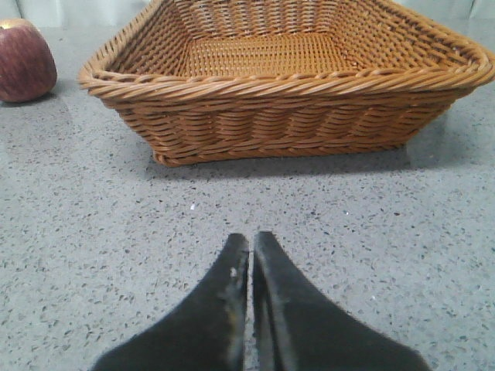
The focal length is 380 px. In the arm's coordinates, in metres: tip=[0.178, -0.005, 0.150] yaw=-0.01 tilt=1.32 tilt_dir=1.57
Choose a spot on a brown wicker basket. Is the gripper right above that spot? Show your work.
Brown wicker basket: at (213, 79)
Spot straight below the gripper: (245, 360)
Offset right in the picture ≈ -0.017 m
Offset up in the picture ≈ 0.113 m
Picture right, in the arm's axes = (cos(yaw), sin(yaw)) = (cos(-0.01), sin(-0.01)) = (1.000, -0.010)
Picture up, in the arm's axes = (-sin(yaw), cos(yaw)) = (0.010, 1.000)
Move = offset right · picture right + offset up · picture up = -0.017 · (1.000, -0.010) + 0.113 · (0.010, 1.000) = (-0.016, 0.113) m
Target = tip + move = (0.178, -0.005) + (-0.016, 0.113) = (0.162, 0.108) m
Length of the move = √((-0.016)² + 0.113²) = 0.114 m
Lined up (within 0.02 m)? 0.114 ≥ 0.02, so no
